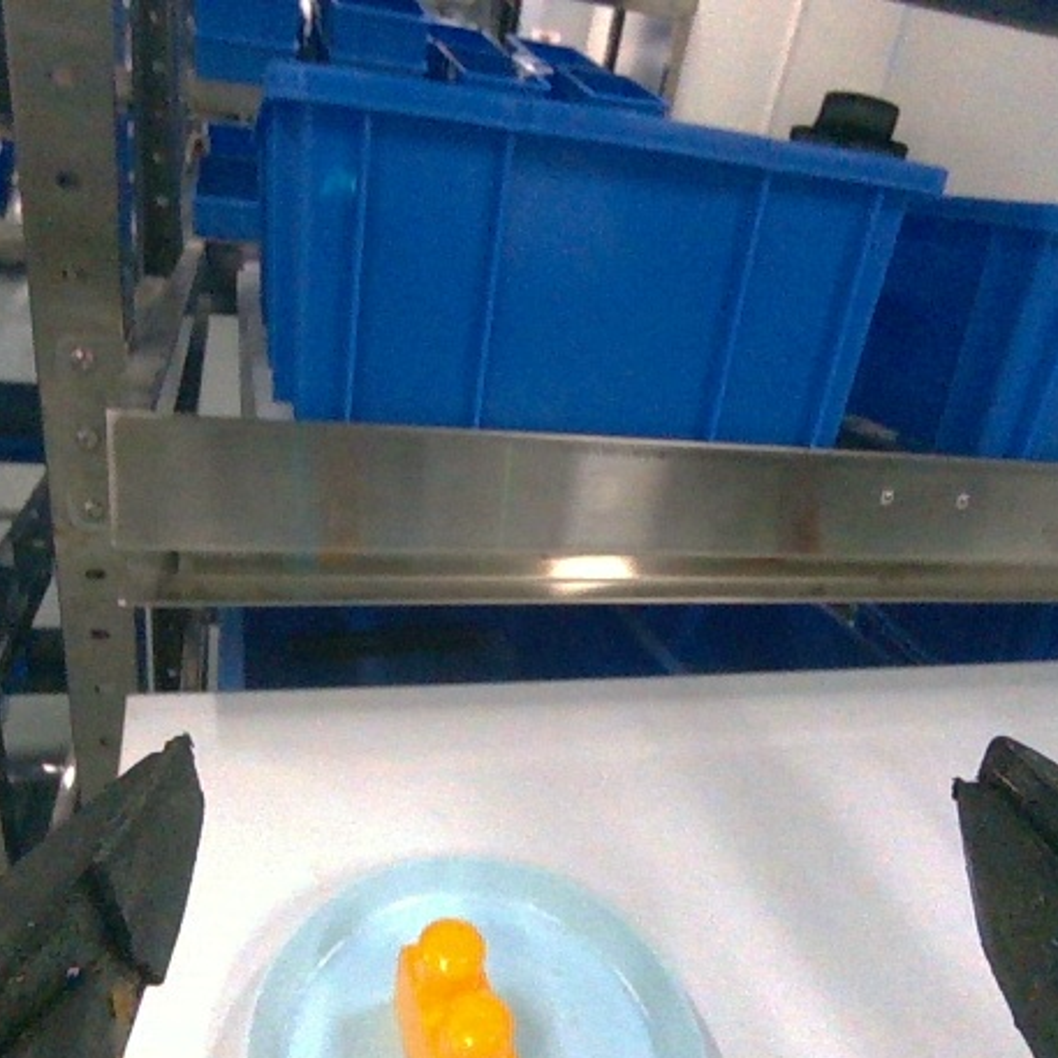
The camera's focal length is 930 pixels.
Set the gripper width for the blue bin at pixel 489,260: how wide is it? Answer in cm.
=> 15.5 cm wide.
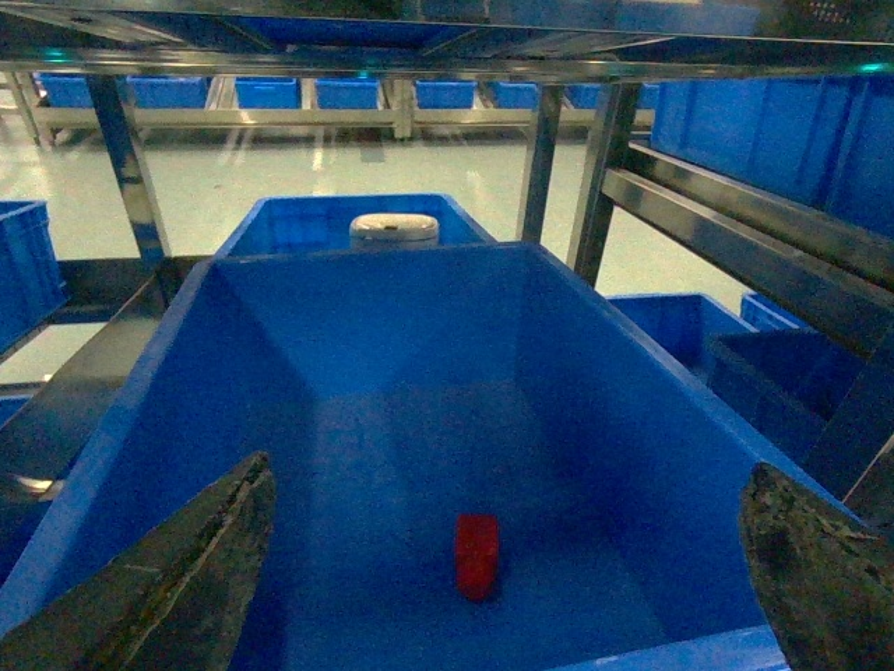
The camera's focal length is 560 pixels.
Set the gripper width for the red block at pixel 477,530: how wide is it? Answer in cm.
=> 3.0 cm wide.
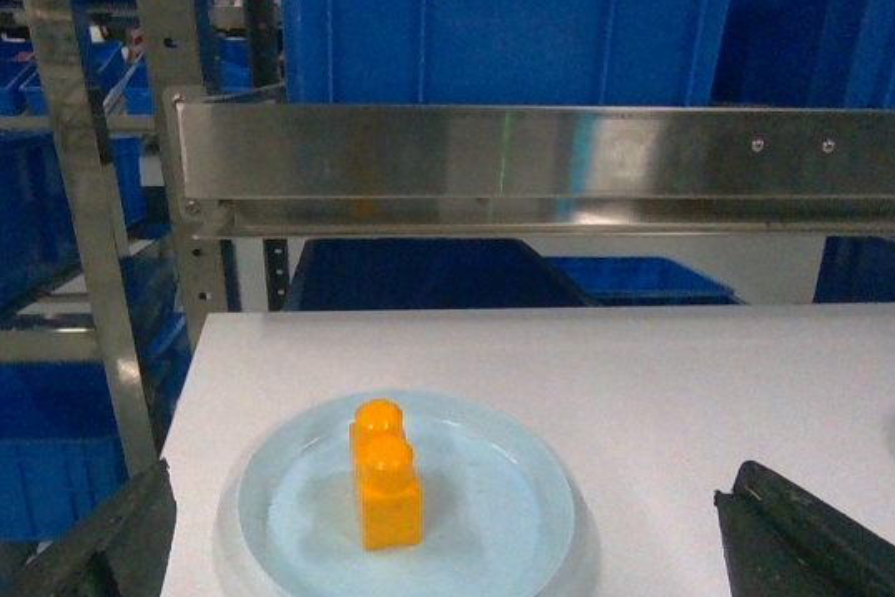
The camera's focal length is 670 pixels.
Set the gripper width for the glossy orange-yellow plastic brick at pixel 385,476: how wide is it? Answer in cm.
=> 3.2 cm wide.
